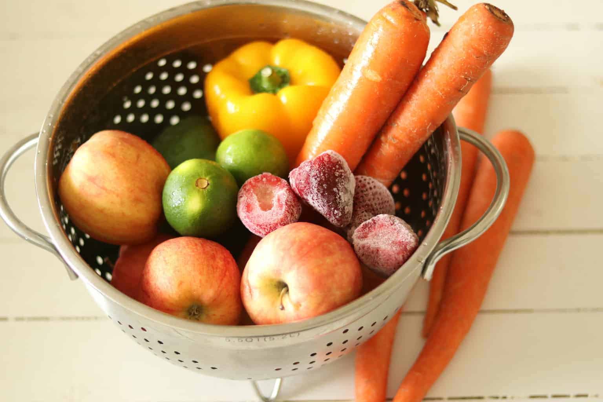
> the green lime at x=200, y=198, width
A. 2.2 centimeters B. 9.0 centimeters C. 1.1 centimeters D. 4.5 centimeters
D.
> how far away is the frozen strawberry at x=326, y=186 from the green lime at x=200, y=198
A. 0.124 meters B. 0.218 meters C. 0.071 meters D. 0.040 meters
C.
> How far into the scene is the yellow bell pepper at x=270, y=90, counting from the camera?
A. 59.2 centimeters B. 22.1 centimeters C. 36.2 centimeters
A.
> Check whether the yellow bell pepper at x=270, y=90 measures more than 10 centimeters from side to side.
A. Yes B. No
B.
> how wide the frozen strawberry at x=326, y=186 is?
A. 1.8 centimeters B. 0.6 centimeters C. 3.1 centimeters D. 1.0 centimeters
C.
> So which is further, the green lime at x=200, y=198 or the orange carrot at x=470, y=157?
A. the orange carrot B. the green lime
A.
